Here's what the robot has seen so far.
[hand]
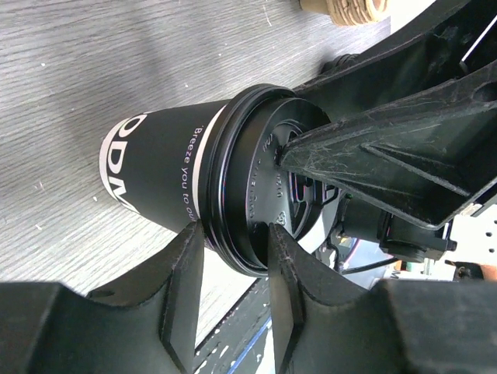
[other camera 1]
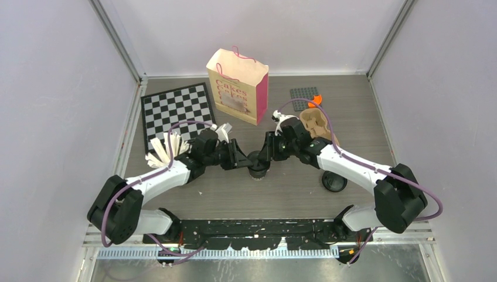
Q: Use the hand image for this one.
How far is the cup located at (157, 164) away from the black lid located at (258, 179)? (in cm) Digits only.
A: 5.0
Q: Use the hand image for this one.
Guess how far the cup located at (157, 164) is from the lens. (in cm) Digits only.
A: 15.5
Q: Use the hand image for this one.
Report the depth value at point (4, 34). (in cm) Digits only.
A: 15.4
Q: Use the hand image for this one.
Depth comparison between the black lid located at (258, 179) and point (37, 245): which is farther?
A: point (37, 245)
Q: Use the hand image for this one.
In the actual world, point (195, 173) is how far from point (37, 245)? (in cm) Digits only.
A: 11.0
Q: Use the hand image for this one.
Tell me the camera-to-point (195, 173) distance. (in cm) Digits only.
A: 13.7
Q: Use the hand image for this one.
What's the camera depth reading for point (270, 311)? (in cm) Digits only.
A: 9.8
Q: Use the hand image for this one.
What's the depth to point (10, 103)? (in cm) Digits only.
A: 15.9
